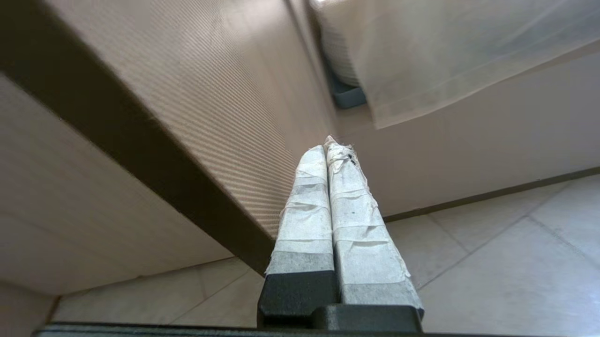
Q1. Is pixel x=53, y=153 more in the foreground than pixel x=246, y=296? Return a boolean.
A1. True

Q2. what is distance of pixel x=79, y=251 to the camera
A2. Roughly 0.914m

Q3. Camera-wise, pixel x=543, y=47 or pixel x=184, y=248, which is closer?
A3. Pixel x=543, y=47

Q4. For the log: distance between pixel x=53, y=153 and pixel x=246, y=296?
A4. Roughly 0.645m

